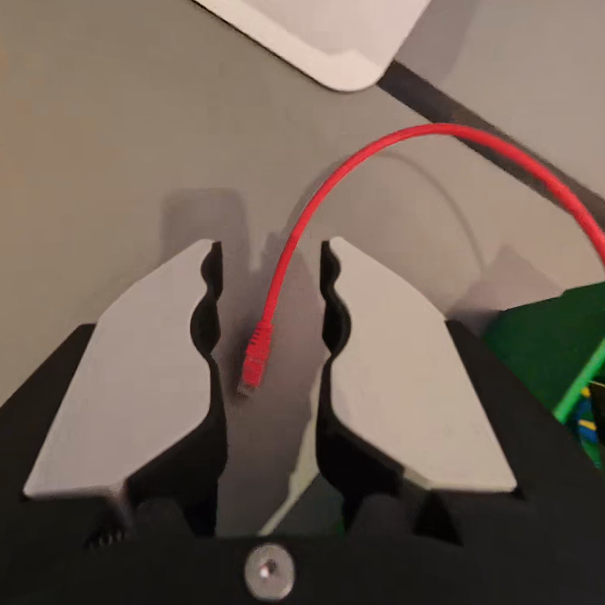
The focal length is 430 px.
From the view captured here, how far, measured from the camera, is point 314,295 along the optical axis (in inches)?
10.02

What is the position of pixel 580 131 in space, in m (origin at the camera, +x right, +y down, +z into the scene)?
(0.188, -0.118, 0.300)

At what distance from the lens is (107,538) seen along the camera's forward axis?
6.4cm

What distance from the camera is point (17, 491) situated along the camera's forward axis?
62mm

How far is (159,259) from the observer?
0.24 meters

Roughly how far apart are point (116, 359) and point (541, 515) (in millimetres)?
74

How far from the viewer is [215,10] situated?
0.823 feet

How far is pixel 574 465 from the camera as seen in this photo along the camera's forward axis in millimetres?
71

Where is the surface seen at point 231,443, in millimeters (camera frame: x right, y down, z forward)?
(-40, 75, 239)

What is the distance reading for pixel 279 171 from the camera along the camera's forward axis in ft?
0.84

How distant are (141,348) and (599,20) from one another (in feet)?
1.30

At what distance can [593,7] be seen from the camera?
0.31 m

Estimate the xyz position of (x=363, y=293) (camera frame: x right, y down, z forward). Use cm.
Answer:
(1.4, -0.3, 10.5)

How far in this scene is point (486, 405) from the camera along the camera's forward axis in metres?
0.08
